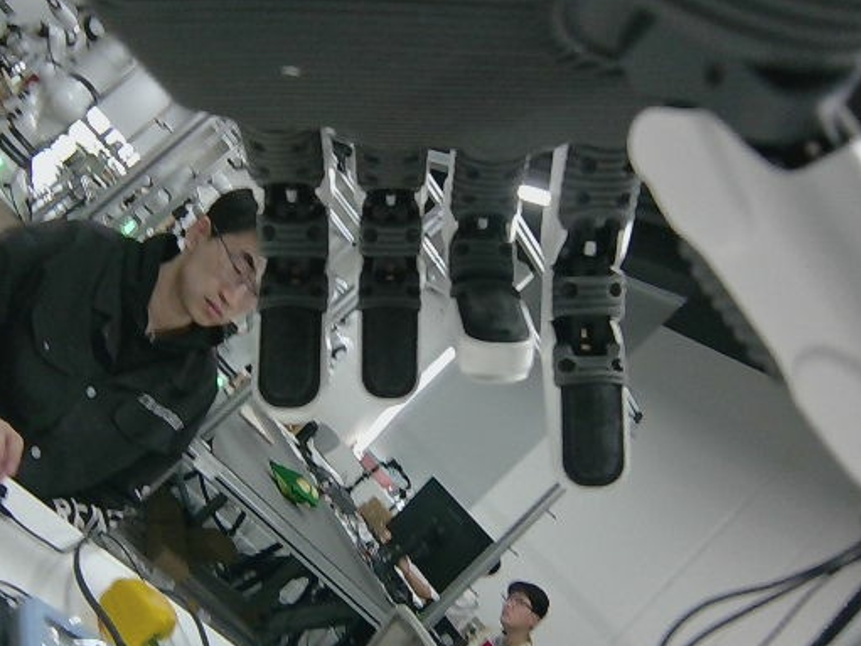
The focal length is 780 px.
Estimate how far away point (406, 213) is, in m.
0.217
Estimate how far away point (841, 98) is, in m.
0.075
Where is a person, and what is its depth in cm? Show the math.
Pixel: (90, 370)
Edges: (58, 221), (107, 519)
Size in pixels = sqrt((107 - 58)**2 + (519 - 221)**2) = 302 px
True size ~ 51.7 cm
Distance = focal length * true size / size in pixels = 780 * 51.7 / 302 = 133.5 cm
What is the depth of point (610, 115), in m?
0.102
